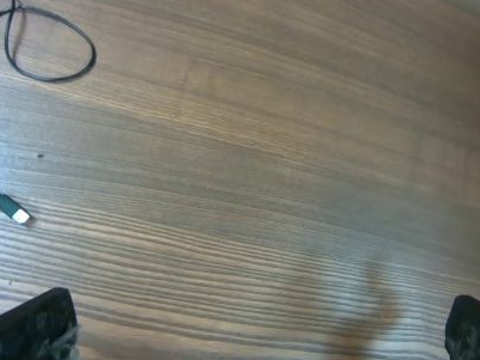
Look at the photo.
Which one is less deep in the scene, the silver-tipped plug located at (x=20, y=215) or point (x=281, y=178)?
the silver-tipped plug located at (x=20, y=215)
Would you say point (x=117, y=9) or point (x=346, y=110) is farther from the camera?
point (x=346, y=110)
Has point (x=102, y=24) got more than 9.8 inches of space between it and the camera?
yes
